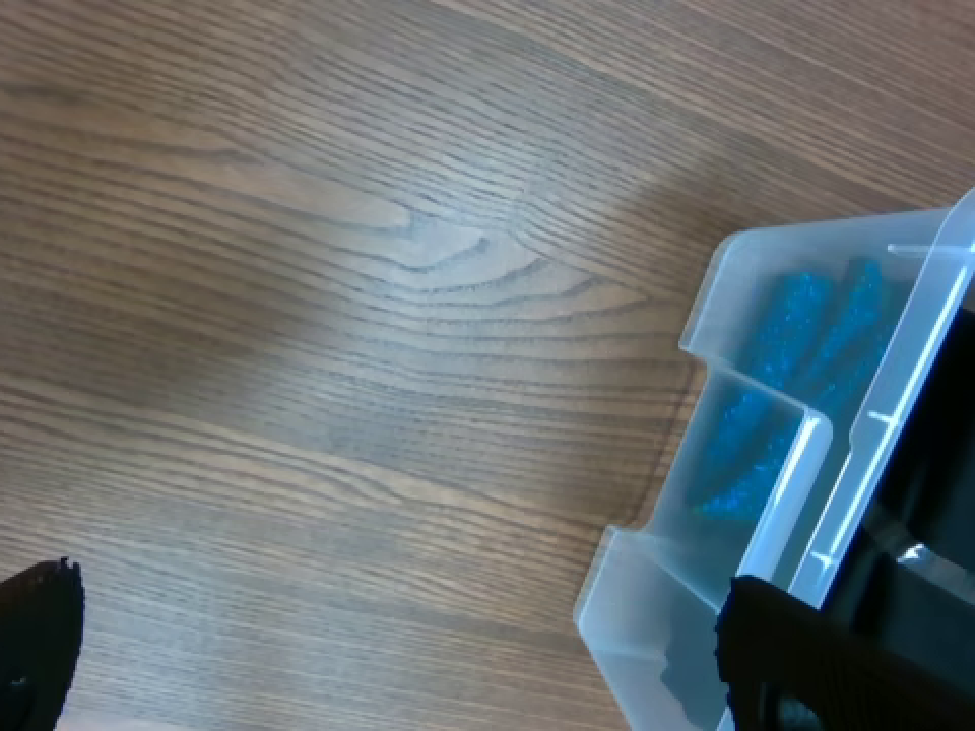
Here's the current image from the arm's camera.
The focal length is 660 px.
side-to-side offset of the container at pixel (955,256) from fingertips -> Looks like 6.8 in to the right.
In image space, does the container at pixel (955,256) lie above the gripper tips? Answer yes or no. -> Yes.
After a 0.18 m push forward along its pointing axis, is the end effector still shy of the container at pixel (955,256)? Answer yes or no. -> no
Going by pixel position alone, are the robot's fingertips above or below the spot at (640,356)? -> The robot's fingertips appear below the spot at (640,356) in the image.
